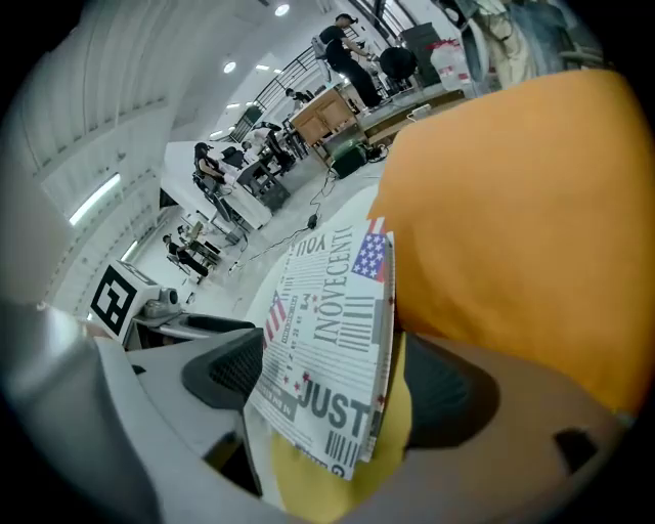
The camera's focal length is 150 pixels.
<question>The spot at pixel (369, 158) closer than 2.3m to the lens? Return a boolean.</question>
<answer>true</answer>
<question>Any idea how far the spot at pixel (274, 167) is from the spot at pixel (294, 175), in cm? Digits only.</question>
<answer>78.3</answer>
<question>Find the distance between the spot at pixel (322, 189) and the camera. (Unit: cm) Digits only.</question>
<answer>140.7</answer>
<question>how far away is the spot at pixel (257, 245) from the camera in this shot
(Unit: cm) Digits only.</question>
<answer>169.6</answer>
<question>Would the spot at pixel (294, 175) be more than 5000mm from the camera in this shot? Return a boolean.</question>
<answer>false</answer>
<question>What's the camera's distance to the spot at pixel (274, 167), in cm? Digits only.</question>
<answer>256.7</answer>
